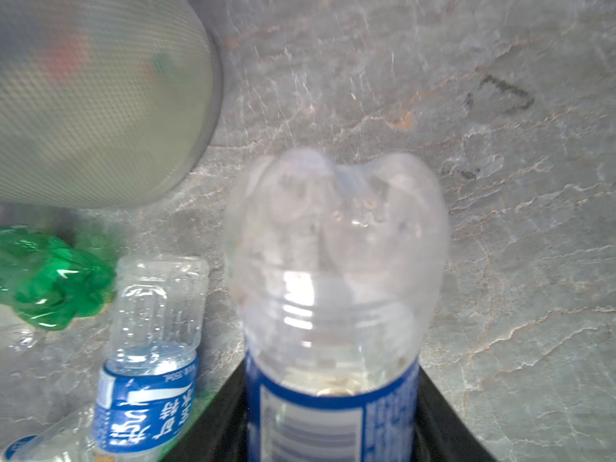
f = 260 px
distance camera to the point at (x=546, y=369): 18 cm.
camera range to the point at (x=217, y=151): 25 cm.
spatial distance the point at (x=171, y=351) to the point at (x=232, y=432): 15 cm.
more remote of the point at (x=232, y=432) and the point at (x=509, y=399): The point at (x=509, y=399).
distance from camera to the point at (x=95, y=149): 18 cm.
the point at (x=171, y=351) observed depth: 20 cm.
